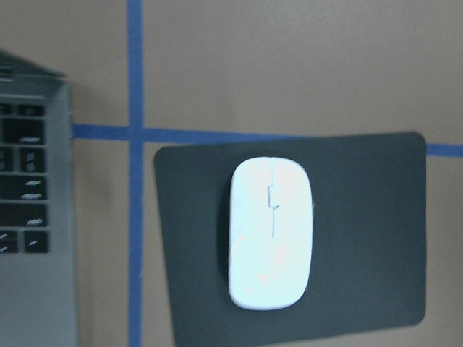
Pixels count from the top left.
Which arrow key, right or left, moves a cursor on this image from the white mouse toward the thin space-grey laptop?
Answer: left
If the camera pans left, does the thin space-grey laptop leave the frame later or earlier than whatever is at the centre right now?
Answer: later
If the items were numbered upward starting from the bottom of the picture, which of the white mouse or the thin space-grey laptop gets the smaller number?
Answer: the thin space-grey laptop
